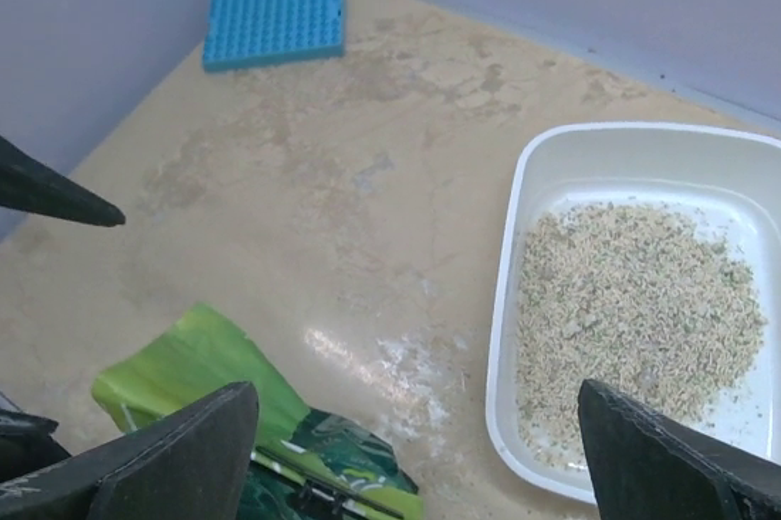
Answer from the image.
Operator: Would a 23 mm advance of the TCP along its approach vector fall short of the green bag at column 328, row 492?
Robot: yes
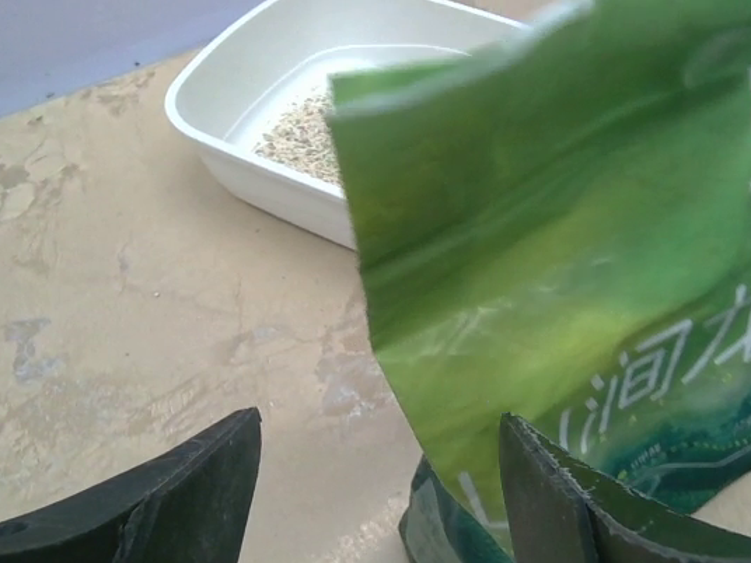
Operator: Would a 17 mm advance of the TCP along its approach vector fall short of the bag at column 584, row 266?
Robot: yes
